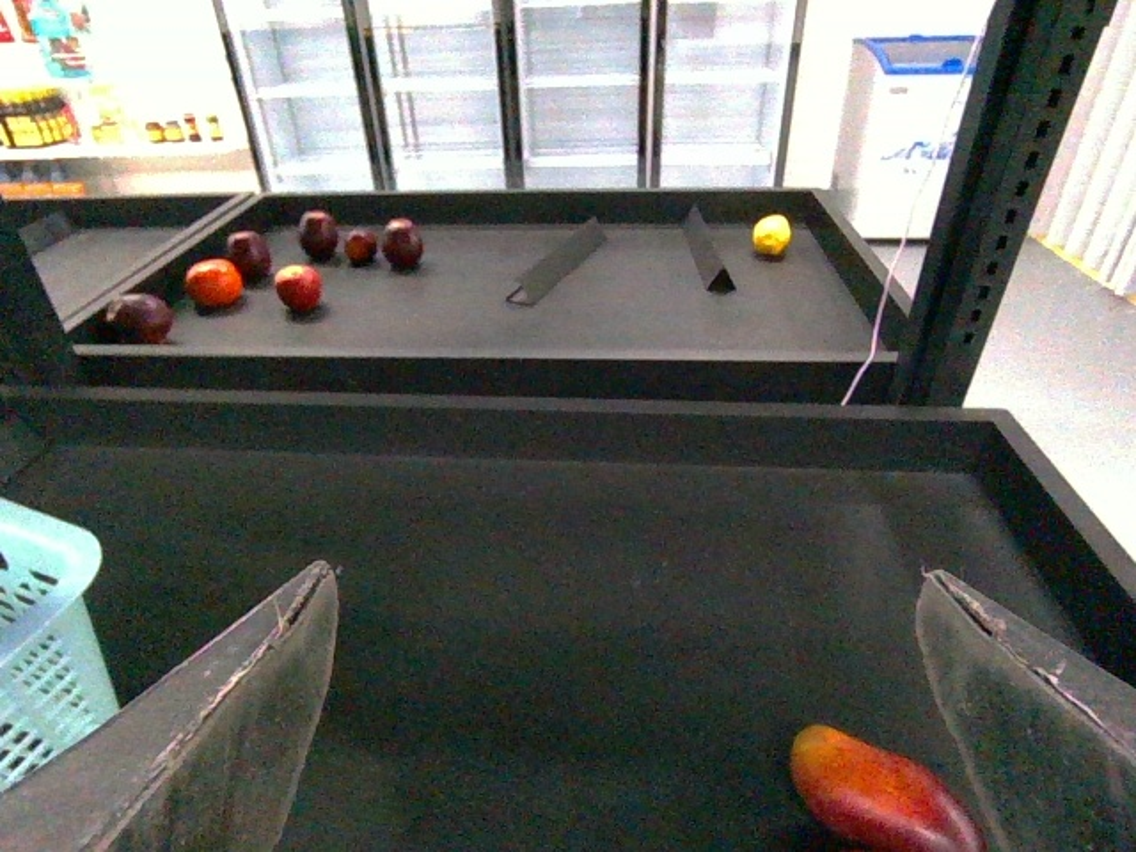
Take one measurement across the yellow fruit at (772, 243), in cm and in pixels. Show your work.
Actual size ≈ 8.2 cm
Endpoints: (772, 215), (772, 260)
Apparent size = 260 − 215 = 45 px
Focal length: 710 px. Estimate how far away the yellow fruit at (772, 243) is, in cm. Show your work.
Depth = focal length × actual size / apparent size = 710 × 8.2 / 45 = 129.4 cm
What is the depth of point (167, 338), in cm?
109.4
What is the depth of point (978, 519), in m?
0.712
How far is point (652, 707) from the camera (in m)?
0.542
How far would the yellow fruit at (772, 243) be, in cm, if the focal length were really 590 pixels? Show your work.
Depth = focal length × actual size / apparent size = 590 × 8.2 / 45 = 107.5 cm
